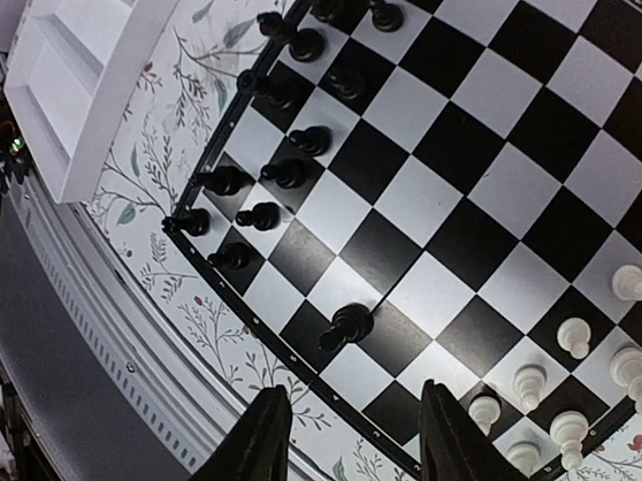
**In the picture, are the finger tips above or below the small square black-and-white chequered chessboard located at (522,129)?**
below

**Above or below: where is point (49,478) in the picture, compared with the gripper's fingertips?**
below

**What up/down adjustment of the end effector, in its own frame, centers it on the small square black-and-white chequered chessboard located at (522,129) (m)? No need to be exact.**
0.05 up

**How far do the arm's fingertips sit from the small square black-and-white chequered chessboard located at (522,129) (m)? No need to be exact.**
0.13

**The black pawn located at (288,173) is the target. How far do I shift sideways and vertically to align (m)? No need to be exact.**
0.03 left and 0.01 up

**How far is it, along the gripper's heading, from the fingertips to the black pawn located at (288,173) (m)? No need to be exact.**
0.13

